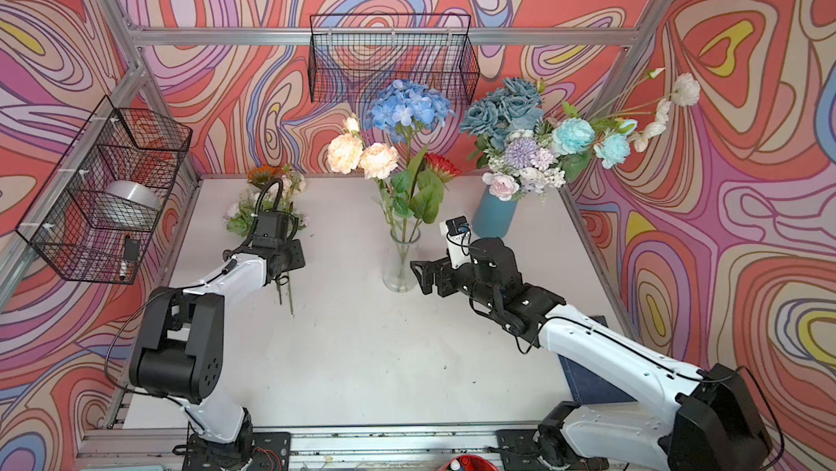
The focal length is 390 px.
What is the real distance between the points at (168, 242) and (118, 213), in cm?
41.2
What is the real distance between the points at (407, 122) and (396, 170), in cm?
9.5
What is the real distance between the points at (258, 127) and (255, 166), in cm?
14.2
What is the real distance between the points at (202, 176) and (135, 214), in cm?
55.8
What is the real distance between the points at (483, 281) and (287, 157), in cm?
79.0
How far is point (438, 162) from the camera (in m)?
0.779
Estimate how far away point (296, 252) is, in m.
0.874
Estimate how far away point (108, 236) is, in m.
0.763
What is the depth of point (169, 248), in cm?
110.9
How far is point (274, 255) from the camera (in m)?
0.718
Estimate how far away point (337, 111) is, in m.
1.116
